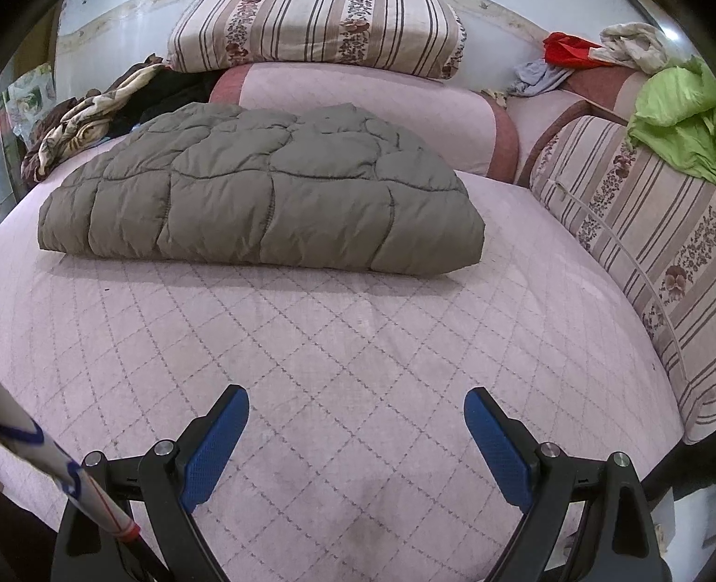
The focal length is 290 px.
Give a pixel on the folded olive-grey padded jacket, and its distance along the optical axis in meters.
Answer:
(268,197), 0.211 meters

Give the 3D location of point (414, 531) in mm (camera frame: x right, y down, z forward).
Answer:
(32, 135, 117)

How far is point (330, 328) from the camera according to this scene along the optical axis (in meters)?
0.21

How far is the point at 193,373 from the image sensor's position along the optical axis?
0.17m

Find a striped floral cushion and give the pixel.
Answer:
(641,247)

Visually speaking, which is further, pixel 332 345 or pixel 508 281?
pixel 508 281

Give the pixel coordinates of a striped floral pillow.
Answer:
(314, 29)

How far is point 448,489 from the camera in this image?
0.454 ft

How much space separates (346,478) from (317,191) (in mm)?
203

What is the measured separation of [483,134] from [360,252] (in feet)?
1.92

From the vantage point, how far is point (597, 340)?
25.8 cm

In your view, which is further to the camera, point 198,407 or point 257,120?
point 257,120

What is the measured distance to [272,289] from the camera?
23.4 cm

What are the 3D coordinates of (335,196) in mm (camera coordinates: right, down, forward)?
(-18, -76, 220)

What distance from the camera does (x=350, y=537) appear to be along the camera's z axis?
0.11m

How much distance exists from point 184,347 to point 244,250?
0.311 feet

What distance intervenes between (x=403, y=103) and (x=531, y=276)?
1.570ft

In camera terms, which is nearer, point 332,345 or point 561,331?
point 332,345

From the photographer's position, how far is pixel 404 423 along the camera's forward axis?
16.9 cm

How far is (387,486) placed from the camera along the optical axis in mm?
137

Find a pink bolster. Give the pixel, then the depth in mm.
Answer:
(392, 98), 543 mm
